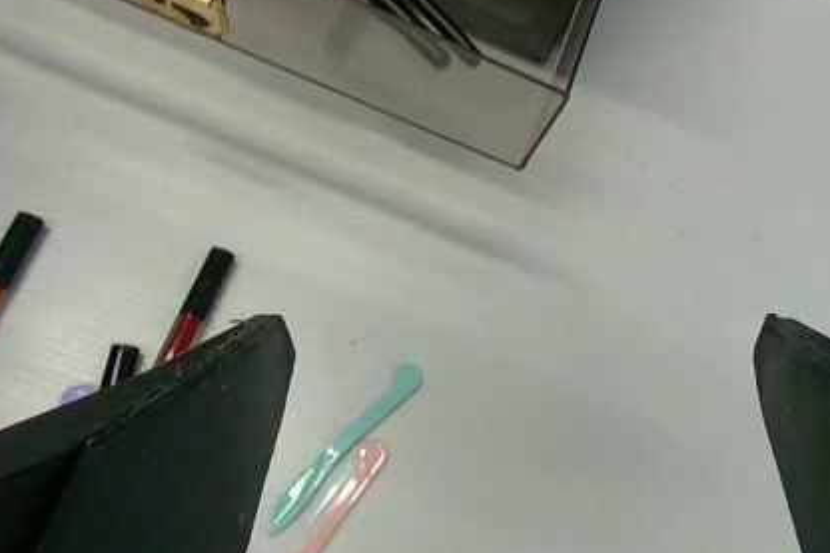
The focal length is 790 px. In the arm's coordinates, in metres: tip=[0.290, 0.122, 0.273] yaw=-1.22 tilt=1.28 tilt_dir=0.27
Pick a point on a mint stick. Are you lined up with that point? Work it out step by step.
Mint stick: at (376, 410)
Where the gripper would land if it went straight down: (373, 474)
Error right in the image ≈ -0.001 m
Error up in the image ≈ 0.031 m
Image right, in the arm's axes = (cos(yaw), sin(yaw)) = (cos(-1.22), sin(-1.22)) = (0.344, -0.939)
Image up, in the arm's axes = (-sin(yaw), cos(yaw)) = (0.939, 0.344)
Move = error right × image right + error up × image up = -0.001 × (0.344, -0.939) + 0.031 × (0.939, 0.344) = (0.029, 0.012) m
Goal = tip + move = (0.290, 0.122) + (0.029, 0.012) = (0.319, 0.134) m
Length of the move = √(0.029² + 0.012²) = 0.031 m
Lined up (within 0.02 m)? 0.031 ≥ 0.02, so no
